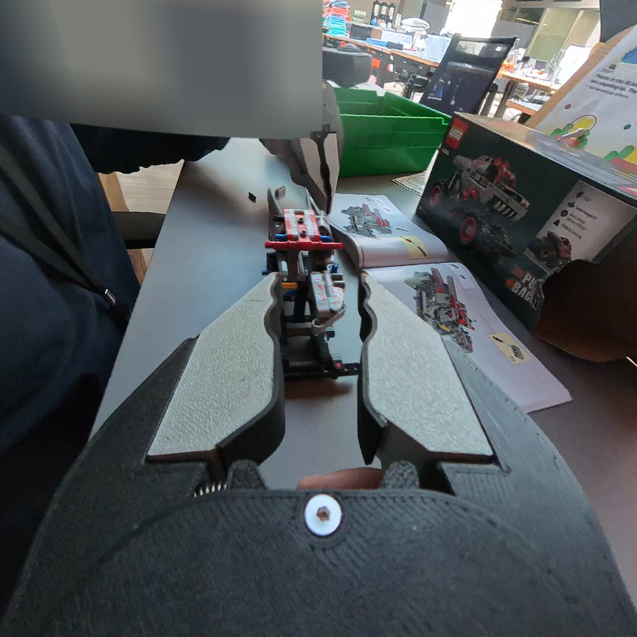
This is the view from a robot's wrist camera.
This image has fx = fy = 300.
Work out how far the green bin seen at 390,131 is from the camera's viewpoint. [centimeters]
~51 centimeters

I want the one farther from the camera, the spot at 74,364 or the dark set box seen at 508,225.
The dark set box seen at 508,225

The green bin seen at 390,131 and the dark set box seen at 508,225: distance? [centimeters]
~30 centimeters

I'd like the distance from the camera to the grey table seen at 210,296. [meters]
~0.29 meters

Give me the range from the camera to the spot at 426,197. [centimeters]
~45 centimeters

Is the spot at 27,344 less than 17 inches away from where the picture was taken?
Yes

